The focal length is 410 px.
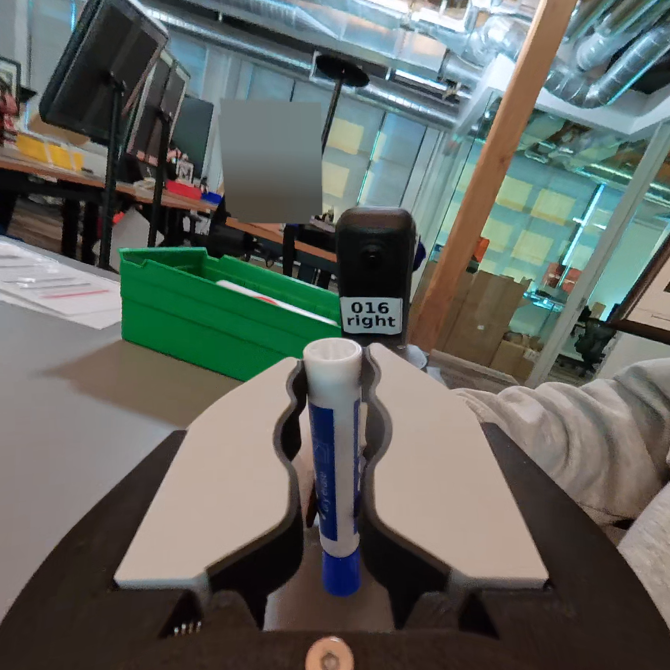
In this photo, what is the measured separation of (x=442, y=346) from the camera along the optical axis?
177.20 inches

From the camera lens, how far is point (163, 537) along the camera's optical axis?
0.216ft

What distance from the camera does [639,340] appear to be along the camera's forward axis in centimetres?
255.5

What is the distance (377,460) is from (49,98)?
122.0cm

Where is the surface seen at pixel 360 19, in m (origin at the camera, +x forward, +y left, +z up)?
(4.833, -0.288, 3.283)

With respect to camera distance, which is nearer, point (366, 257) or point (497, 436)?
point (497, 436)

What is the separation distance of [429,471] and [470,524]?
0.014 m

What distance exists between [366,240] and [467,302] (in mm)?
4377

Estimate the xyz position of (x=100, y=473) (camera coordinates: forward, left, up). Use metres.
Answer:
(0.263, 0.156, -0.095)

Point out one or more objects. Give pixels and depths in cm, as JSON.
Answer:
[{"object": "green bin", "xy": [188, 306], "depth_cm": 45.2}]

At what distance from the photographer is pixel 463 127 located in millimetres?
5163

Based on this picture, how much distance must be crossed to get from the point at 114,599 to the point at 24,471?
25.2 cm

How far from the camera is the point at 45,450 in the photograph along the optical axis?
0.881ft

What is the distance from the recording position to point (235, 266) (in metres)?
0.646

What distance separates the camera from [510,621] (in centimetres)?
5.3

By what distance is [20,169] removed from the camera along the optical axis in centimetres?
202.9
